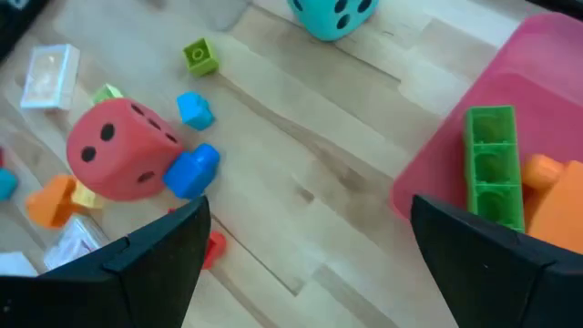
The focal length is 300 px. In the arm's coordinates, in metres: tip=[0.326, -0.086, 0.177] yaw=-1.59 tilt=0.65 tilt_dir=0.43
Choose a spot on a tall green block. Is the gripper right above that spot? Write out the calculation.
Tall green block: at (495, 166)
Where the gripper would land: (362, 222)
Gap right in the image ≈ 0.109 m
Gap up in the image ≈ 0.043 m
Image right, in the arm's axes = (cos(yaw), sin(yaw)) = (cos(-1.59), sin(-1.59)) = (-0.019, -1.000)
Image up, in the arm's axes = (-sin(yaw), cos(yaw)) = (1.000, -0.019)
Move = gap right · image right + gap up · image up = 0.109 · (-0.019, -1.000) + 0.043 · (1.000, -0.019) = (0.041, -0.110) m
Target = tip + move = (0.326, -0.086) + (0.041, -0.110) = (0.367, -0.196) m
Distance to move = √(0.041² + (-0.110)²) = 0.117 m
Lined up (within 0.02 m)? 0.117 ≥ 0.02, so no
